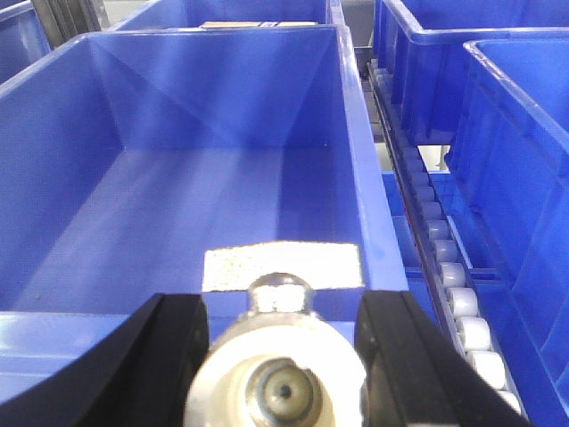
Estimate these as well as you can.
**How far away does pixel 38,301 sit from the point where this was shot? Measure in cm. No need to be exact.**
I'd estimate 43 cm.

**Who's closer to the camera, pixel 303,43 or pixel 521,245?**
Going with pixel 521,245.

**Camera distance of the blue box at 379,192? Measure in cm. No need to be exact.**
About 25 cm.

